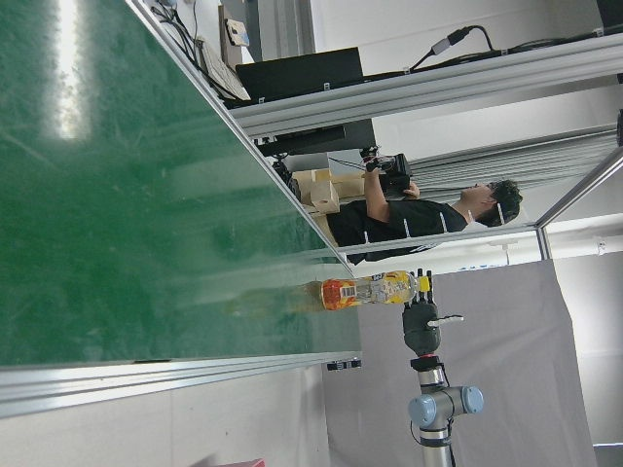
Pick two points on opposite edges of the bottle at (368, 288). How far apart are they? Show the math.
Actual size ≈ 5.7 cm
Edges: (368, 276), (370, 302)
Size in pixels = √((370 − 368)² + (302 − 276)²) = 26 px
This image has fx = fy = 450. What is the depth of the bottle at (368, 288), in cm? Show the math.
Distance = focal length × actual size ÷ size in pixels = 450 × 5.7 ÷ 26 = 98.7 cm
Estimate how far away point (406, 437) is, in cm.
163.9
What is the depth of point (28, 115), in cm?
21.0
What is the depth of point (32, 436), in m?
0.43
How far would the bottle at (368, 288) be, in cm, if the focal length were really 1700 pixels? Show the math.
Distance = focal length × actual size ÷ size in pixels = 1700 × 5.7 ÷ 26 = 372.7 cm
